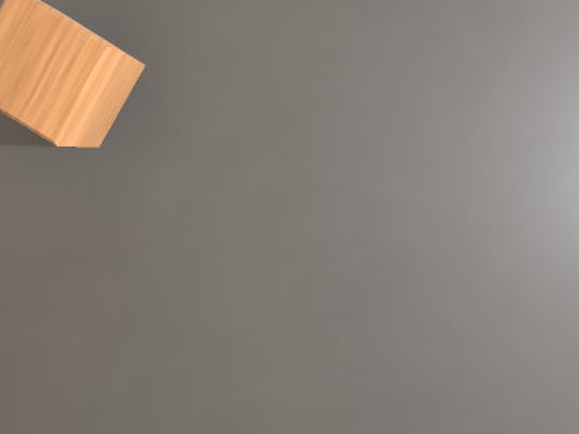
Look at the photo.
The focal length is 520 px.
From the spot at <388, 158>, how far is the cube @ <51, 72>? (in mm) Just the number. -> 148
How long would a straight line from the spot at <496, 260> to the spot at <304, 114> be? (in mm) Just the number. -> 114
Work out how far the spot at <53, 353> is from the spot at <40, 21>. (in mm) Just the number. -> 158
Depth-wise, which is further back, the cube @ <51, 72> or the spot at <496, 260>? -> spot at <496, 260>
I'd like to know which is nearer the camera: the spot at <40, 21> or the spot at <406, 51>. -> spot at <40, 21>
